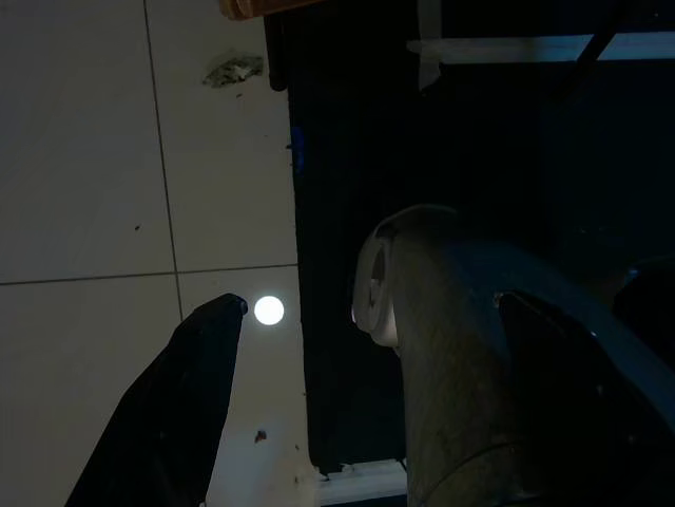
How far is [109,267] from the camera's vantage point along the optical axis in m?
0.679

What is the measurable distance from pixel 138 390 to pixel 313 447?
71.5cm

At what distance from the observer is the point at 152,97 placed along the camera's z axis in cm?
64.6

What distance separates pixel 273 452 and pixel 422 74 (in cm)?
65.6

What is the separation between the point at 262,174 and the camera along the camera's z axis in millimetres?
664

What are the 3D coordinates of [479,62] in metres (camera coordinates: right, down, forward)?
(0.209, -0.287, 0.653)

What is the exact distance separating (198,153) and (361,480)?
59.1 centimetres

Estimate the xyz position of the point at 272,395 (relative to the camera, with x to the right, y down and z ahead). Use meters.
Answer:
(-0.114, 0.237, 0.712)

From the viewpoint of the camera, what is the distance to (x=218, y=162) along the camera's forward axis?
66.0 cm

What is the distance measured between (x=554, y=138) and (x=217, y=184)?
1.730ft

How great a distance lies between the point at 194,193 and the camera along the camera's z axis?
66.7 cm

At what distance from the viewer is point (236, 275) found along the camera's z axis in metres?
0.686

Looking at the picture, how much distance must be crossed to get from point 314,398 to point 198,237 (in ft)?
1.057

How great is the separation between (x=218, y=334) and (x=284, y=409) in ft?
2.201

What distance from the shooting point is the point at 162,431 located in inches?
2.74

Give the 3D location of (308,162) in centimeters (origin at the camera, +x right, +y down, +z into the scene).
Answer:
(-5.1, -13.7, 65.9)

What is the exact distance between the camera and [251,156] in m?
0.660

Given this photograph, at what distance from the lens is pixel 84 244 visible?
67.3cm
